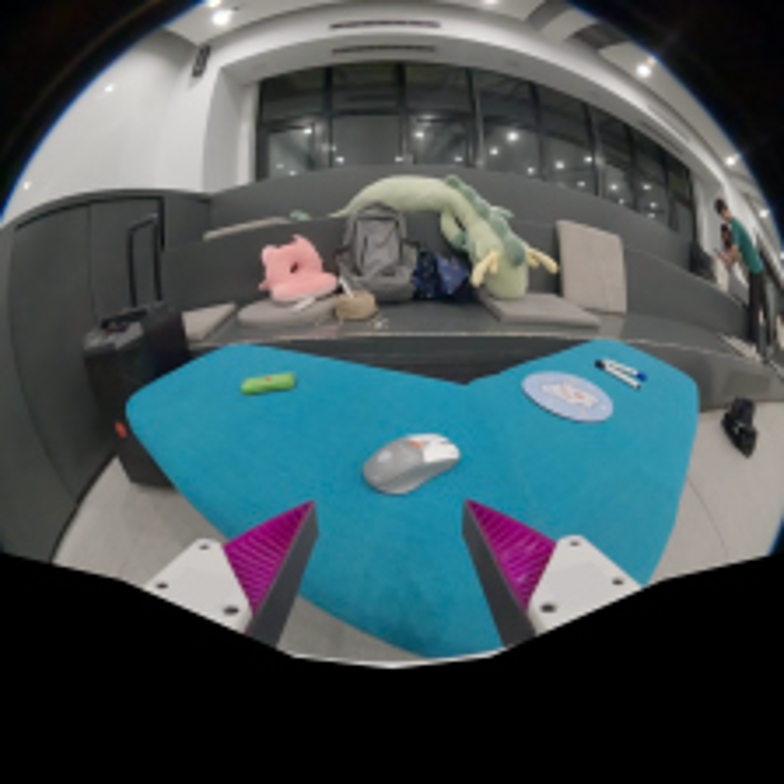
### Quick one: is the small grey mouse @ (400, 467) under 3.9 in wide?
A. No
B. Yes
B

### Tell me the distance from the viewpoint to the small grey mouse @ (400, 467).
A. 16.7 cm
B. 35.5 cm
B

